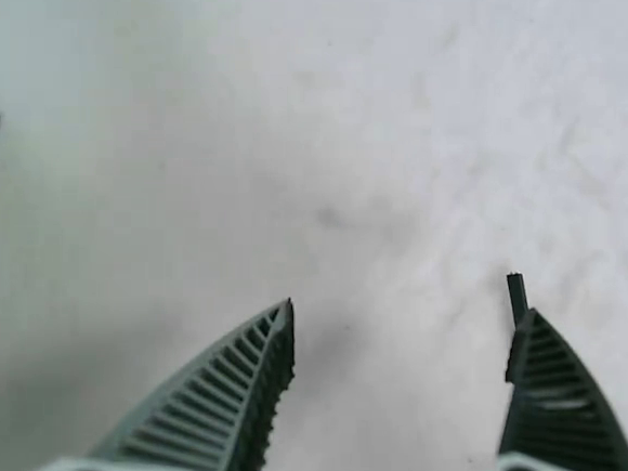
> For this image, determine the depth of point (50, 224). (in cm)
16.1 cm.
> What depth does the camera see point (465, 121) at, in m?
0.161 m.
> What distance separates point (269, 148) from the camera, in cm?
16.1 cm.
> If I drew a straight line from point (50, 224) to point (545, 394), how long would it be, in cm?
15.0 cm.
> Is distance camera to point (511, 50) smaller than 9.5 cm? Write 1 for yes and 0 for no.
0
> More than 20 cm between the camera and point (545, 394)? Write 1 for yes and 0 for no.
0
